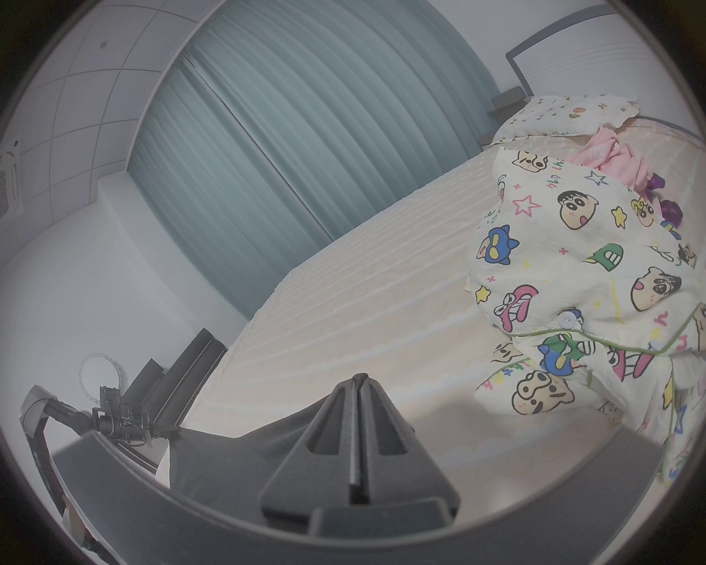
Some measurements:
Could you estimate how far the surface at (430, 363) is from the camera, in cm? Approx. 19.9 cm.
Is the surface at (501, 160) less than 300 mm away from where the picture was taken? Yes.
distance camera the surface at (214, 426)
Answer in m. Approx. 0.347 m.
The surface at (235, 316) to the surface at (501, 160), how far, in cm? Approx. 269.6 cm.
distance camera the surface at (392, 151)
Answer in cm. Approx. 112.8 cm.
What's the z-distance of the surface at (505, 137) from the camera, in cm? Approx. 63.0 cm.
